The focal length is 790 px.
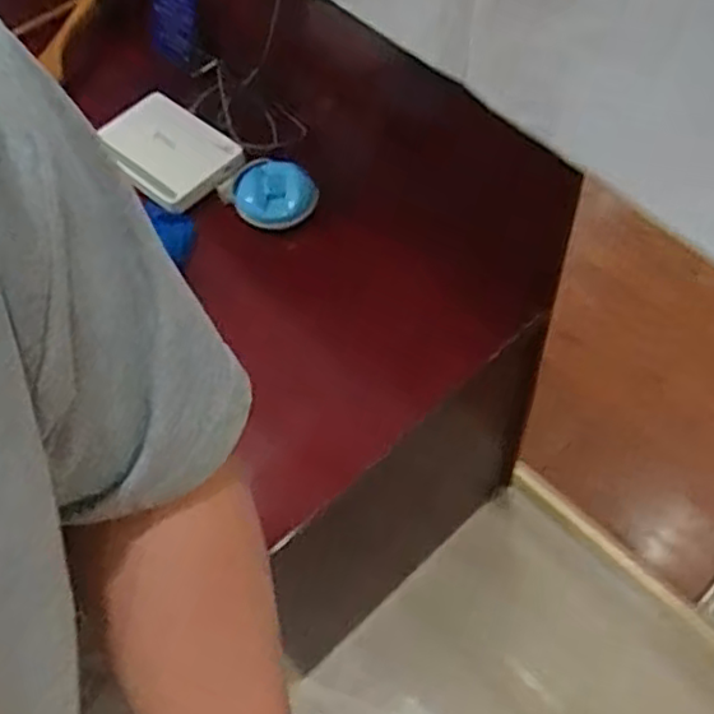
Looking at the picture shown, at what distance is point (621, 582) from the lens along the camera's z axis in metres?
1.418

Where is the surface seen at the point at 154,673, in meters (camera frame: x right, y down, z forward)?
(-0.105, 0.164, 0.420)

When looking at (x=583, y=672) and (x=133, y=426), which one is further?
(x=583, y=672)

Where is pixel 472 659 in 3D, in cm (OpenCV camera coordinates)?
(20.6, 53.9, 142.5)

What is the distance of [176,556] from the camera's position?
0.422 metres

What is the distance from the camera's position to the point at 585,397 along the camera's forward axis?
5.637ft

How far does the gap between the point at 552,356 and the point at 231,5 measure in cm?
97.5

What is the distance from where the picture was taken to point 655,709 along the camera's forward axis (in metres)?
1.315

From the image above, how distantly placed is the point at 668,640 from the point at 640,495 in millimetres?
327

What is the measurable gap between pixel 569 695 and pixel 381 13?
1.149 meters

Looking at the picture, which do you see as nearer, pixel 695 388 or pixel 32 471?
pixel 32 471

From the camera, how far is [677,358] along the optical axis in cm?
164.1

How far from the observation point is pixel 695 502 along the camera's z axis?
157.1 cm

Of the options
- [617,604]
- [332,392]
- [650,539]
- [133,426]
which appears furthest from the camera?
[650,539]

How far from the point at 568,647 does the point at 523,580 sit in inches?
5.25

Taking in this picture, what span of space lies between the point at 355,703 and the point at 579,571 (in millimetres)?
459

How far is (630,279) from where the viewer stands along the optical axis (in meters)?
1.661

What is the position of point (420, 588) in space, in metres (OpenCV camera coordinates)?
(0.119, 0.431, 1.491)

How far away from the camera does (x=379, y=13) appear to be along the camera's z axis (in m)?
0.747

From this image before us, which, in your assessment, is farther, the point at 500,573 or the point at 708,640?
the point at 500,573

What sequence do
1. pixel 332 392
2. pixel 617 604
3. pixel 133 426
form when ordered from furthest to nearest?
pixel 617 604
pixel 332 392
pixel 133 426

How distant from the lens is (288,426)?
127.5 centimetres

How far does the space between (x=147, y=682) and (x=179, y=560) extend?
64 mm
